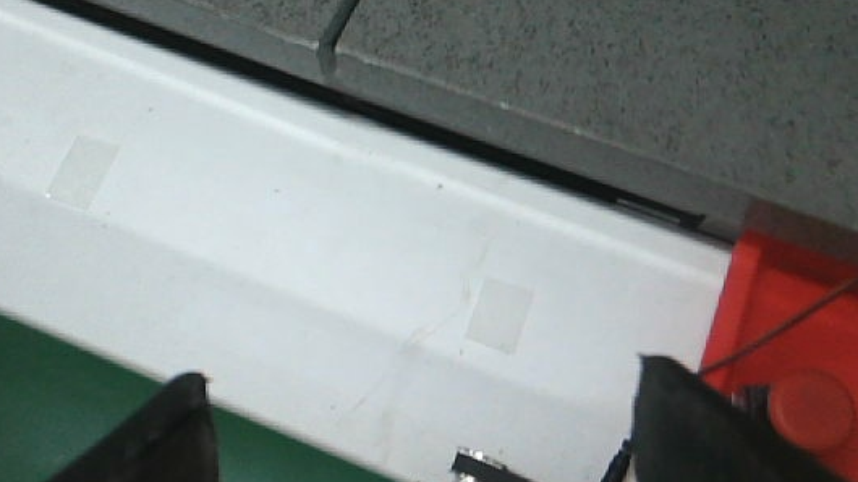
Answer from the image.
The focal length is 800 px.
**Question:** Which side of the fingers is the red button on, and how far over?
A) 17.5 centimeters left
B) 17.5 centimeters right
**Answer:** B)

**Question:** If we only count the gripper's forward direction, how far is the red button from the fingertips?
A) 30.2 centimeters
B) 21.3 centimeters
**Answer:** B)

